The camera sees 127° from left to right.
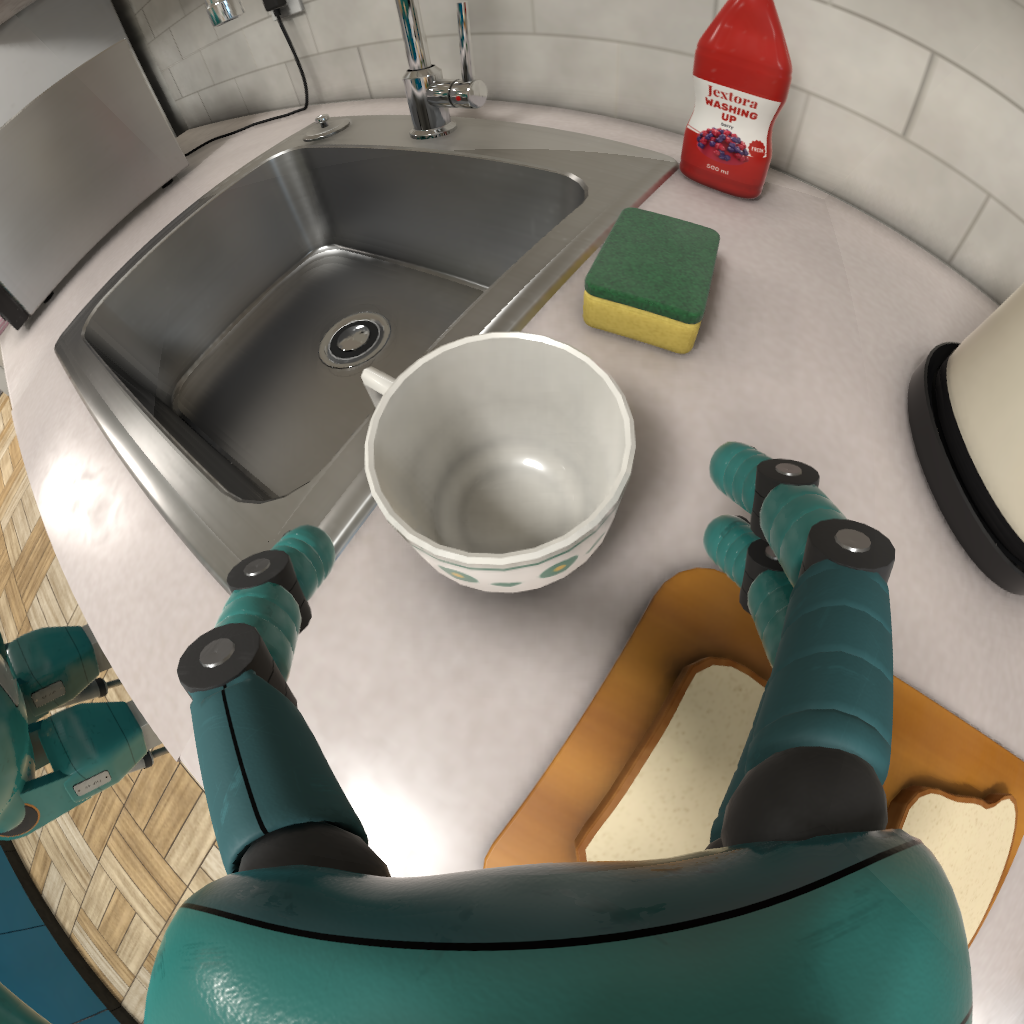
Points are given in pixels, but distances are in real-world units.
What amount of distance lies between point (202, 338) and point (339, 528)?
515 millimetres

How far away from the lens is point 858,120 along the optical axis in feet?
0.747

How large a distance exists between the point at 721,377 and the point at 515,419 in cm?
12.1

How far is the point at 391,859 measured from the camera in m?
0.150

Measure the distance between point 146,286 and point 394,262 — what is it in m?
0.331

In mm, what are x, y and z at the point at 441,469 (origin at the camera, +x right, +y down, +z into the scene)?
(-30, -18, 196)

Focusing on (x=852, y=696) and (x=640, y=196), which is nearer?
(x=852, y=696)

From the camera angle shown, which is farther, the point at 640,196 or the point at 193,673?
the point at 640,196

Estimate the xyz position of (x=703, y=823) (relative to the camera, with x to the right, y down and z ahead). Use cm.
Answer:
(7.0, 11.3, 13.2)

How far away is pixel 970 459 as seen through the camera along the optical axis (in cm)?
16.2

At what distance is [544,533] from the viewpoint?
195mm

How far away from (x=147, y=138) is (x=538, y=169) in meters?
0.646

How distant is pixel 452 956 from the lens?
2.1cm

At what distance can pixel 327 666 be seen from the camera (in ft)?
0.604

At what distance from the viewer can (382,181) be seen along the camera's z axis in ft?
1.410

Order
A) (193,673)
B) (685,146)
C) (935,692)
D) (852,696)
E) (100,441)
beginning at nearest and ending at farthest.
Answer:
1. (852,696)
2. (193,673)
3. (935,692)
4. (100,441)
5. (685,146)

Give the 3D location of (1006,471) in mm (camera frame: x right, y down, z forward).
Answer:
(253, -21, 138)

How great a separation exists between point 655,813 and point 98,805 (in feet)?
5.838

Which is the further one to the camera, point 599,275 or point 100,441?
point 100,441

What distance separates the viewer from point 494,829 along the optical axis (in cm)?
15.4

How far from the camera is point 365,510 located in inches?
8.22

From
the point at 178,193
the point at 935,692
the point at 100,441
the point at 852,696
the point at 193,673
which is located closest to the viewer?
the point at 852,696

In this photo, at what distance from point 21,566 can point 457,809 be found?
2415 mm
